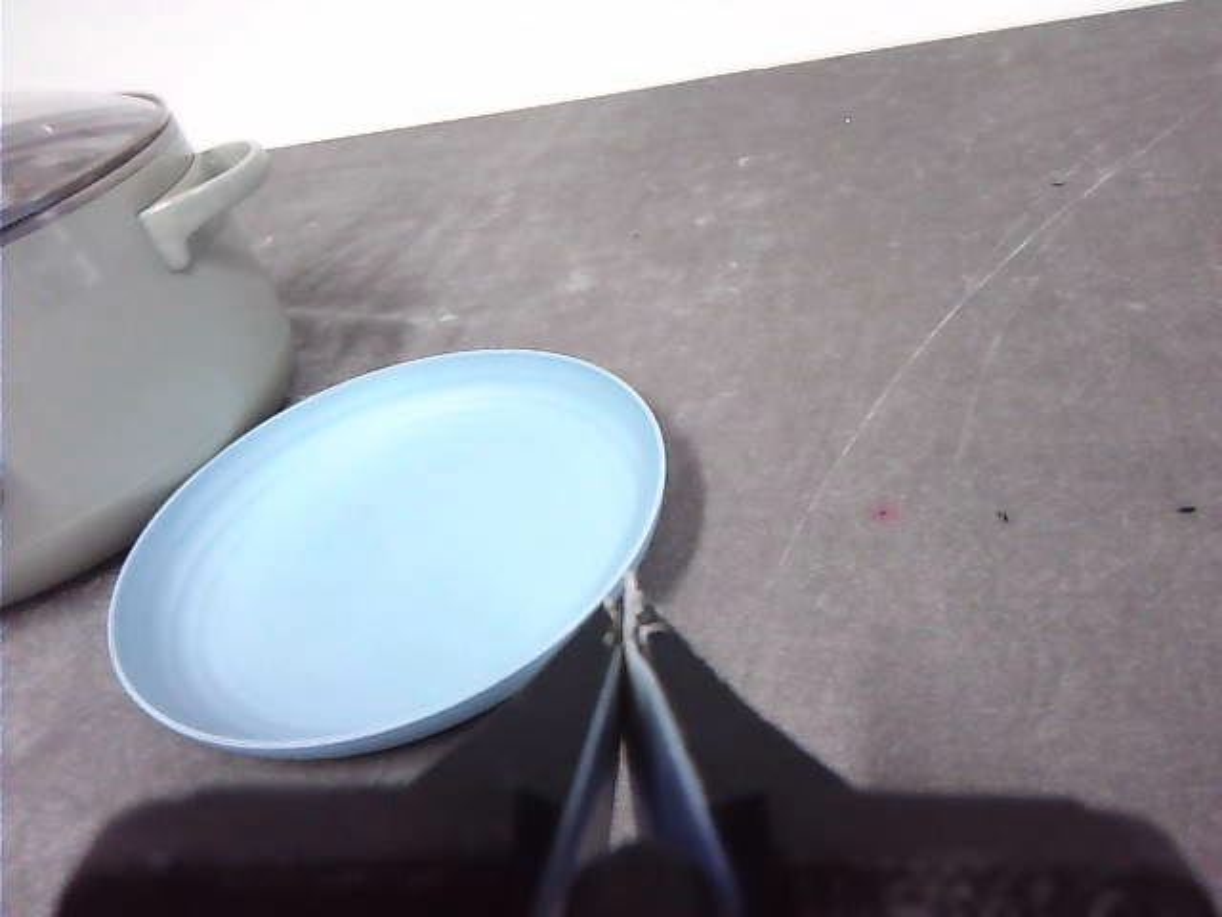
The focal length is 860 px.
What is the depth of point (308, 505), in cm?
35.0
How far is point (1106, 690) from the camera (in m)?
0.223
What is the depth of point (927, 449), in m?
0.308
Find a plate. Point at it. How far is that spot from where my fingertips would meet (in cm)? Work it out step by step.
Where the fingertips would meet: at (625, 621), depth ≈ 13.4 cm
Plate: at (379, 562), depth ≈ 31.5 cm
Forward = object depth − fingertip depth = 31.5 − 13.4 = 18.1 cm
Right of the fingertips ≈ -9.1 cm
Down from the fingertips ≈ 1.3 cm
Straight-line distance = √(forward² + right² + down²) = √(18.1² + (-9.1)² + 1.3²) = 20.3 cm
